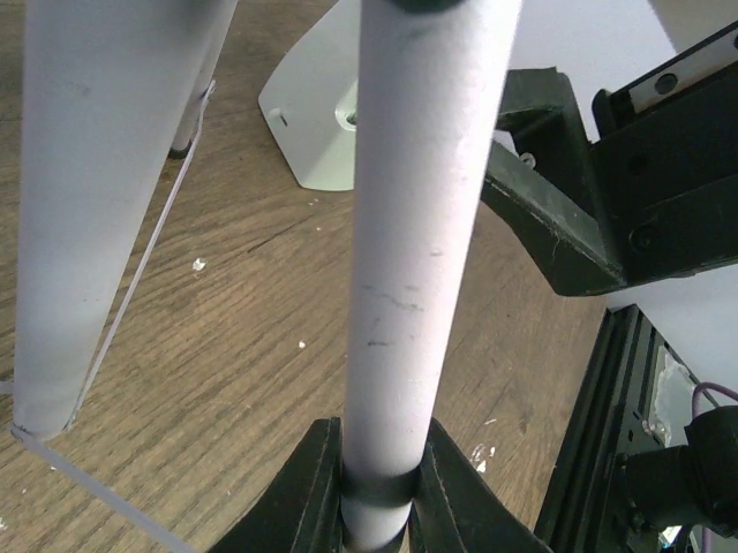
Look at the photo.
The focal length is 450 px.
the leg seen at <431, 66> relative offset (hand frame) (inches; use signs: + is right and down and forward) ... [0.2, -2.8, -1.2]
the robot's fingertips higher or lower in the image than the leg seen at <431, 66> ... lower
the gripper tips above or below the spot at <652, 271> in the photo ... below
